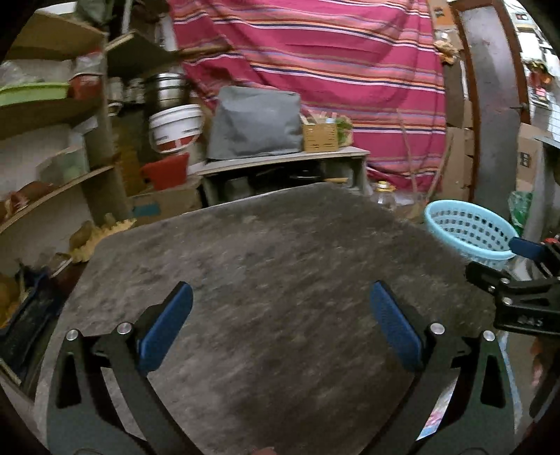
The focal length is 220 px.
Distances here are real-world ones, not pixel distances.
The distance of the spot at (125,338) from the spot at (256,238) is about 35 centimeters.
Relative to the camera, the spot at (357,234) sits at a depth of 37 centimeters.
Taking depth into account, the spot at (443,229) and the spot at (324,70) are 111 centimeters apart.
